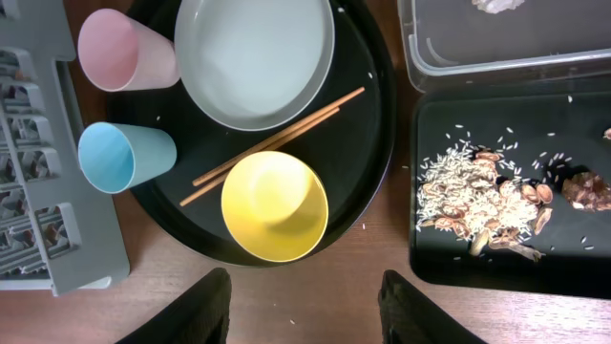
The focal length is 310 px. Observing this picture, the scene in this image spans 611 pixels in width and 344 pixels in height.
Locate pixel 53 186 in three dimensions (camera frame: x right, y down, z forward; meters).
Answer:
(-0.307, 0.019, 0.379)

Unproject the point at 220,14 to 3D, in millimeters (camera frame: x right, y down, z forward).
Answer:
(-95, -180, 355)

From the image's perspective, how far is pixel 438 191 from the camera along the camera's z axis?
320 mm

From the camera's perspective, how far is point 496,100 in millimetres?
295

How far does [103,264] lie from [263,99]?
319 millimetres

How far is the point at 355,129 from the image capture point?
336mm

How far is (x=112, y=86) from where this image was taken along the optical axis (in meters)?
0.318

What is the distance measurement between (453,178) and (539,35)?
149mm

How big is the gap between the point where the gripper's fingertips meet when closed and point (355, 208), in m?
0.254

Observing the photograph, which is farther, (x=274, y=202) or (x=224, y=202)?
(x=274, y=202)

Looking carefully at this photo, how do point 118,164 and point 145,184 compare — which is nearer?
point 118,164

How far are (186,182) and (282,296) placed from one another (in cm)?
19.4

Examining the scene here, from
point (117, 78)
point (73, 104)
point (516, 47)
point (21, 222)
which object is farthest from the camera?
point (21, 222)

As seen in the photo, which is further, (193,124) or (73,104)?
(73,104)

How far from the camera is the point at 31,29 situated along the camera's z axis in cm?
37.5

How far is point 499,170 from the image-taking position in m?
0.304

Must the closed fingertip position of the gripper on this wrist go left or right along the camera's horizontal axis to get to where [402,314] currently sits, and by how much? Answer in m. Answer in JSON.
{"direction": "right", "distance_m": 0.024}

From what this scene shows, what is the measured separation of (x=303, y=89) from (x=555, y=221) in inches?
11.21

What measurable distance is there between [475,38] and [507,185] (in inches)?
5.72

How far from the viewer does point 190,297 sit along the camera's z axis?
0.238 ft

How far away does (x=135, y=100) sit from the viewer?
16.06 inches

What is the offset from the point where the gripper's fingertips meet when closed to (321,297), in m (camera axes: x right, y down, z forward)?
(0.023, 0.122, 0.289)

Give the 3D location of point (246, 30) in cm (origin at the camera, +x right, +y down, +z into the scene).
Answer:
(-6.3, -15.9, 34.9)

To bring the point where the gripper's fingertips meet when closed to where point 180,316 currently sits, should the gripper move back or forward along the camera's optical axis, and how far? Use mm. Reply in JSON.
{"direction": "back", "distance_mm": 31}

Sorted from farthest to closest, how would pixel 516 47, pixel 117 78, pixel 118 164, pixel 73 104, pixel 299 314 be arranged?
pixel 73 104 > pixel 299 314 > pixel 118 164 > pixel 117 78 > pixel 516 47

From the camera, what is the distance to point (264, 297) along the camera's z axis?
40.6 centimetres

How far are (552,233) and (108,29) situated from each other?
0.490 metres
